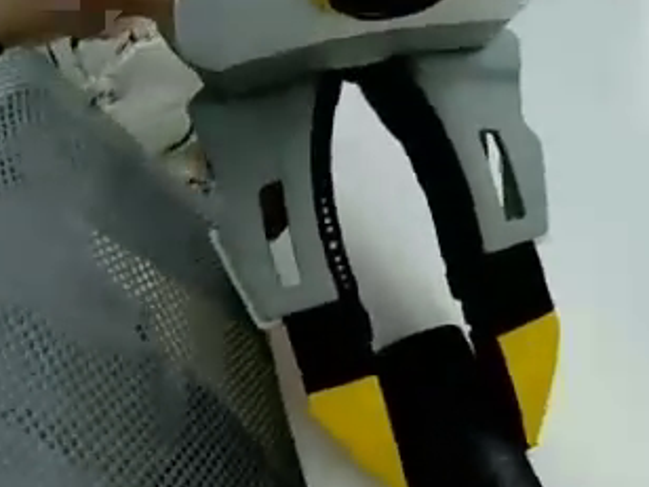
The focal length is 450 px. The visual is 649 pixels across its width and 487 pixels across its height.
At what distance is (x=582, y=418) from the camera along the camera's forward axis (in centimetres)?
13.3

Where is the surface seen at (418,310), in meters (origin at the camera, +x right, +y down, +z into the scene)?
(0.039, 0.028, 0.183)

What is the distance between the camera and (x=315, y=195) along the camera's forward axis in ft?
0.383

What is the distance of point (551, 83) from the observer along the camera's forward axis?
30.2 cm

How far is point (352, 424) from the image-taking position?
4.60 inches

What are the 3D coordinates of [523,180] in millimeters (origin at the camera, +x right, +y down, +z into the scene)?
(54, -19, 114)

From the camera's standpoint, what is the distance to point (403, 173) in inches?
9.71

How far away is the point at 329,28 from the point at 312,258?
0.188 ft

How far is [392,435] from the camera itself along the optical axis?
119mm

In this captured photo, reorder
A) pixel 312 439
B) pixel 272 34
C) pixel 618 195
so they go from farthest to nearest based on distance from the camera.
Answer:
pixel 618 195 → pixel 312 439 → pixel 272 34

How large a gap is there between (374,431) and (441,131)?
8.5cm

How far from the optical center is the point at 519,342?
0.376 feet

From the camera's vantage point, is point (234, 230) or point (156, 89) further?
point (156, 89)

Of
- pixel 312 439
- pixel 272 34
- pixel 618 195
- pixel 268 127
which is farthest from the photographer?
pixel 618 195

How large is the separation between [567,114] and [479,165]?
0.207 meters

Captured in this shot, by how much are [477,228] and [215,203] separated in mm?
70

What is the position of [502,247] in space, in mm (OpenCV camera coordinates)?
(48, 0, 115)

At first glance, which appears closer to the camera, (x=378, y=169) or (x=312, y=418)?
(x=312, y=418)

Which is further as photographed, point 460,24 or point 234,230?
point 234,230

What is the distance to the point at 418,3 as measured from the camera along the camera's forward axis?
73mm

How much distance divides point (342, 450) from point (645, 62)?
430 millimetres

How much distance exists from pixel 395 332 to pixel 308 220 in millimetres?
82

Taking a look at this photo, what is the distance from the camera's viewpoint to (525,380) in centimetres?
11.6
